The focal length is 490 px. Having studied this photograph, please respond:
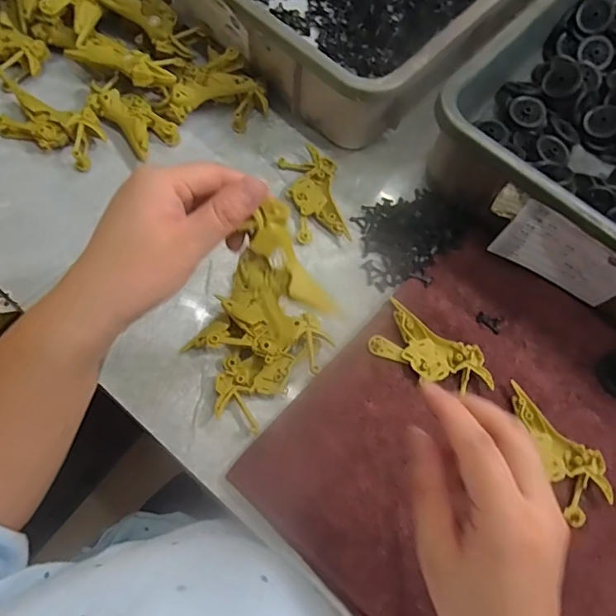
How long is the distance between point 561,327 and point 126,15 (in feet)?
1.702

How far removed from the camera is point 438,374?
0.398 meters

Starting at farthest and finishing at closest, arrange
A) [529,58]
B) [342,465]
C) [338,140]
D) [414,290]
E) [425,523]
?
[529,58] > [338,140] > [414,290] > [342,465] > [425,523]

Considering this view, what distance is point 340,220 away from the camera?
0.446 meters

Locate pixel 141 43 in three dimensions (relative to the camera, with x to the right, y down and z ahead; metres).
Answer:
(-0.171, -0.272, 0.499)

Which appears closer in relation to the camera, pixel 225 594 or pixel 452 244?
pixel 225 594

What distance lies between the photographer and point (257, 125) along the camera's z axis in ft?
1.632

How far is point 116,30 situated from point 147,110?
12.9cm

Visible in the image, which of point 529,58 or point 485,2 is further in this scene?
point 529,58

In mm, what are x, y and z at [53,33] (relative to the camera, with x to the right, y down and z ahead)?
(-259, -279, 494)

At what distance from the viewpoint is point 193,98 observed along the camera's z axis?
47.1 cm

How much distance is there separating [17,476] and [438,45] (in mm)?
453

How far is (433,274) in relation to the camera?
0.442 m

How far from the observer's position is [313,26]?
544 millimetres

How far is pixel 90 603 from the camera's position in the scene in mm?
224

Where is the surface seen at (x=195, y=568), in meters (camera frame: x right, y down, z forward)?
(-0.059, 0.137, 0.256)

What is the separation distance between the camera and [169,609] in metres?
0.227

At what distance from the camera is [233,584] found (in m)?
0.252

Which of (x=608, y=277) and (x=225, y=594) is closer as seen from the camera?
(x=225, y=594)

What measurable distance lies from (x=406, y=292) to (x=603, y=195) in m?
0.202

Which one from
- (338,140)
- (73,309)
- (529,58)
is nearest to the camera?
(73,309)

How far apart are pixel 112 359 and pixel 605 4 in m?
0.615

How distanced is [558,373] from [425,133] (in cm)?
27.3
